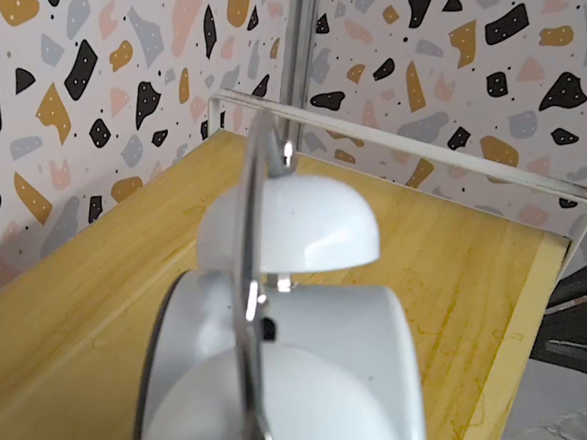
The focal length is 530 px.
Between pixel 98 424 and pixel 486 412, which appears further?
pixel 486 412

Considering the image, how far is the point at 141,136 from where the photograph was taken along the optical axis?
548 mm

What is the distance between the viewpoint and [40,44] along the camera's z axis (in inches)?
15.86

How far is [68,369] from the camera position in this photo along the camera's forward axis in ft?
0.596

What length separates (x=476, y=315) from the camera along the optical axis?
23.4 cm

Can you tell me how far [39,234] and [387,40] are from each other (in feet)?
1.596

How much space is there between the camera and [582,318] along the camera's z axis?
0.292m

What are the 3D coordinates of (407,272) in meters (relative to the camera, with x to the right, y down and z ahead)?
(0.048, 0.024, 0.252)

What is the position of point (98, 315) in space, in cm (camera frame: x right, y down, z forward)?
(-8.1, 3.7, 20.6)

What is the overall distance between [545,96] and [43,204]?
55.9cm

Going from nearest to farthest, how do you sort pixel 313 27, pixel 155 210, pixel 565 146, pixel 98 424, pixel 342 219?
pixel 342 219 → pixel 98 424 → pixel 155 210 → pixel 565 146 → pixel 313 27

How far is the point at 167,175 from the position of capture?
0.297 meters

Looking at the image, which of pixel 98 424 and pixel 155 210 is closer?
pixel 98 424

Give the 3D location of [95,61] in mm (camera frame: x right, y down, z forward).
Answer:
(-175, -128, 461)

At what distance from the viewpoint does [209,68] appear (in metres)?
0.621

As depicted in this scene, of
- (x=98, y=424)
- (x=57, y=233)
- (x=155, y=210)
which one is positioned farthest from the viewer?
(x=57, y=233)

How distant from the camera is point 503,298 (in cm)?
24.5

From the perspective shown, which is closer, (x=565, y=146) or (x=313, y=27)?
(x=565, y=146)

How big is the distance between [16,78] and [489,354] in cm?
36.6

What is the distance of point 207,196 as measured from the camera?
0.285 m

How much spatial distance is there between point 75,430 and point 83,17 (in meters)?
0.365

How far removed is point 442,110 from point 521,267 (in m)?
0.508

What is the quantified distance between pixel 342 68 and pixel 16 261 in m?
0.497
